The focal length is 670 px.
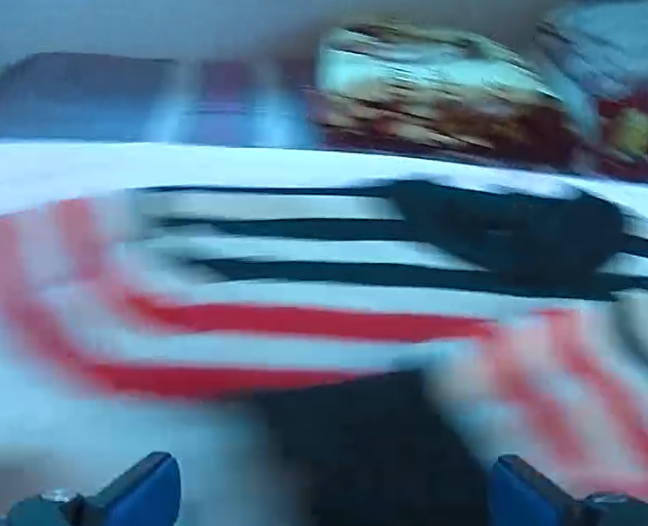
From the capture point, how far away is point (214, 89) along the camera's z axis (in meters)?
1.423

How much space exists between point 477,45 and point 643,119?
407 millimetres

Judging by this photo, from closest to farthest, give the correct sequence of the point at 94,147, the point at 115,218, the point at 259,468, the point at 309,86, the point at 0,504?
the point at 0,504 → the point at 259,468 → the point at 115,218 → the point at 94,147 → the point at 309,86

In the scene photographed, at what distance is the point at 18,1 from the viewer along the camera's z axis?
1.499m

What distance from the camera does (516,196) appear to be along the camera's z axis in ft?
1.233

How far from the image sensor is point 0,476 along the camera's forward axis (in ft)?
0.563

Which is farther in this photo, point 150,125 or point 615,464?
point 150,125

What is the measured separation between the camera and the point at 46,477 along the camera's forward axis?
0.174m

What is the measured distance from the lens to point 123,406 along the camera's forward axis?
209 millimetres

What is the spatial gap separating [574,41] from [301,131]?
0.760m

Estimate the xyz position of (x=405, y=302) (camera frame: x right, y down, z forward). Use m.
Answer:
(0.035, 0.017, 0.283)

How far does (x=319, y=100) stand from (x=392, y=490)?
1.065 m

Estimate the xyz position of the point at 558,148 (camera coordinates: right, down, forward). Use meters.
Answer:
(0.439, -0.219, 1.182)

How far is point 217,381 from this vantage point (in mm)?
227

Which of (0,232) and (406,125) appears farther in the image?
(406,125)

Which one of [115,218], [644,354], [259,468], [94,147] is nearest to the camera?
[259,468]

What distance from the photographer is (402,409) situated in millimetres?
223

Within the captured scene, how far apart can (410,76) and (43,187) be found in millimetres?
933

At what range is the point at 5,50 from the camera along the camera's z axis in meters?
1.551

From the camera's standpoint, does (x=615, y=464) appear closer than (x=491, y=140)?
Yes

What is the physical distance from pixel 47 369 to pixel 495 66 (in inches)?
47.35

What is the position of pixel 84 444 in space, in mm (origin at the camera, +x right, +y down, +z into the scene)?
(-74, 55, 189)

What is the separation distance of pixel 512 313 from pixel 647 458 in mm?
94
